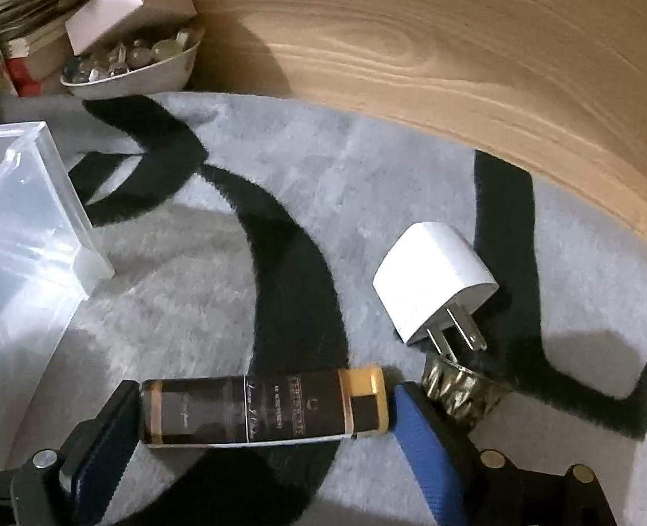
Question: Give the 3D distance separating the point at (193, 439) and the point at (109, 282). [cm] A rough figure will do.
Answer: 8 cm.

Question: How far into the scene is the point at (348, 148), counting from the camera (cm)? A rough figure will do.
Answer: 20 cm.

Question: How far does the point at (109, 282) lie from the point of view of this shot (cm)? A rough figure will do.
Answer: 13 cm.

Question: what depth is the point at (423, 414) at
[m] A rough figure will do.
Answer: 0.09 m.

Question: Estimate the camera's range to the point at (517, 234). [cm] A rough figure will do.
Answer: 17 cm.

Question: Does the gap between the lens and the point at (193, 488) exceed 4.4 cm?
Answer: Yep.

